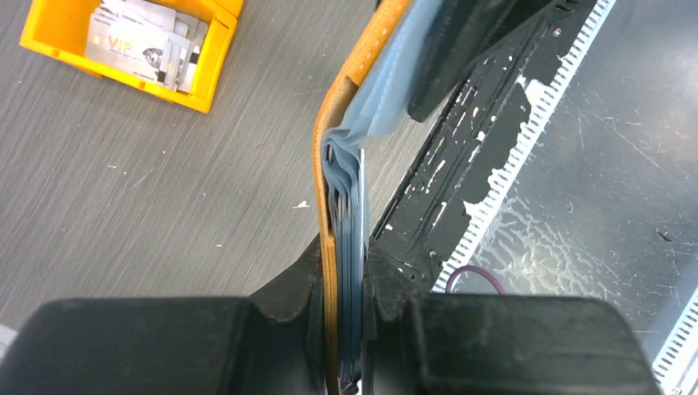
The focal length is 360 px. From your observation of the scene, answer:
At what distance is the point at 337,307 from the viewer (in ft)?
0.305

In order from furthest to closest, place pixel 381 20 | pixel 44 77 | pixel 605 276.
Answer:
pixel 605 276, pixel 44 77, pixel 381 20

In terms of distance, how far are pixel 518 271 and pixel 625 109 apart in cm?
27.8

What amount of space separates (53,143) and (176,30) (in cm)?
21.0

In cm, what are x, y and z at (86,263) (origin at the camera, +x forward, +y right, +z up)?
(45.0, -33.6, -8.2)

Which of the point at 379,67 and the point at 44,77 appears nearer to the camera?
the point at 379,67

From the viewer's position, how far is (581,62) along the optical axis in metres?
0.492

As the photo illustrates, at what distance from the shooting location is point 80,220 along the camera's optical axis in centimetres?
44.6

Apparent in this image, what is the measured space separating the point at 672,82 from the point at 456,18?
0.614 m

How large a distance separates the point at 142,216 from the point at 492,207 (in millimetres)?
465

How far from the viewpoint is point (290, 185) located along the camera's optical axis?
0.467 m

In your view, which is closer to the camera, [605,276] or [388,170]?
[388,170]

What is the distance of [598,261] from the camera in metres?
0.511

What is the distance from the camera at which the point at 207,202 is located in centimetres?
45.9

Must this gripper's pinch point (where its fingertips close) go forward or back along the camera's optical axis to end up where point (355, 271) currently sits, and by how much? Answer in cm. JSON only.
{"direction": "back", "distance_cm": 5.4}

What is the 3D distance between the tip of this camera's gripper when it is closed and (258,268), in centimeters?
34.9

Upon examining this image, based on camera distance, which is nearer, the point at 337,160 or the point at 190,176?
the point at 337,160

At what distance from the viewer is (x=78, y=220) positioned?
44.6 cm

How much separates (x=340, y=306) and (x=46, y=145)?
20.31 inches

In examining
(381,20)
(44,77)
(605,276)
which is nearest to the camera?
(381,20)

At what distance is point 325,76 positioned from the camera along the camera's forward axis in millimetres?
463

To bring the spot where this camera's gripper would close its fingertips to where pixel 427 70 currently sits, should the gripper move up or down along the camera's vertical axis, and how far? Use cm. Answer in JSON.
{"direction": "up", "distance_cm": 5.5}

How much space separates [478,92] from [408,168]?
0.141 m

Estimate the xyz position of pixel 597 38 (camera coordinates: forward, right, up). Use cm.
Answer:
(49.2, 34.7, 22.6)

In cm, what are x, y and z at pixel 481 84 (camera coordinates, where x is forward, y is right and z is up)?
(48.2, 18.1, 15.7)

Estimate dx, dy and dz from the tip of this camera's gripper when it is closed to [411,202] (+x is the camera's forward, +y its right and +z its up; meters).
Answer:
(0.333, 0.087, 0.015)

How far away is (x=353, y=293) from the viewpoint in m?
0.096
